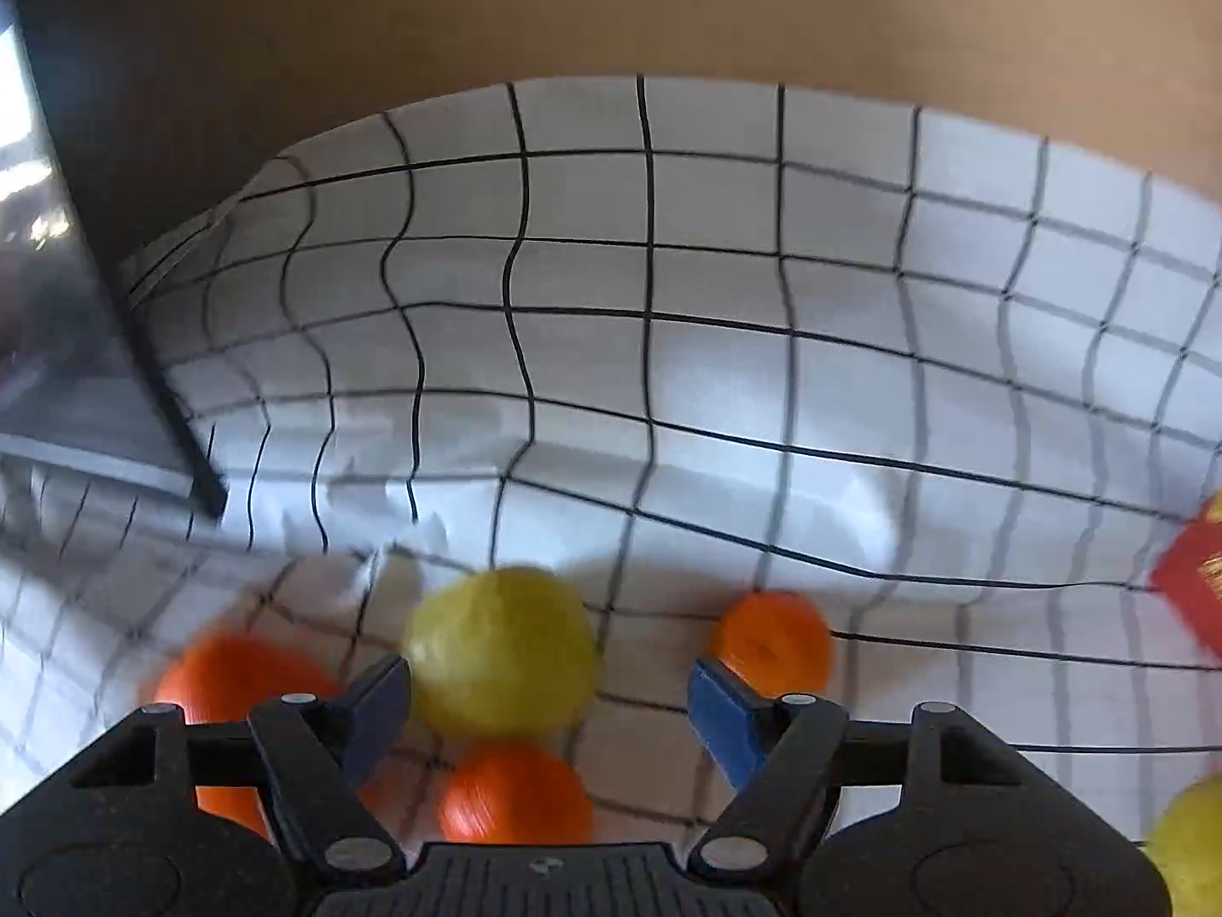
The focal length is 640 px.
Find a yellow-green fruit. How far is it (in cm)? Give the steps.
Location: (498, 648)
Opposite edges: (481, 573), (519, 734)
Size in pixels = √((519 - 481)² + (734 - 573)²) = 165 px
True size ≈ 4.9 cm
Distance = focal length · true size / size in pixels = 640 · 4.9 / 165 = 19.0 cm
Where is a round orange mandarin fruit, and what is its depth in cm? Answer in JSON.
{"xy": [513, 794], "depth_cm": 16.1}
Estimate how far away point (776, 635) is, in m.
0.183
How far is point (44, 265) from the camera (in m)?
0.122
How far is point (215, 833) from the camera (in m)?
0.054
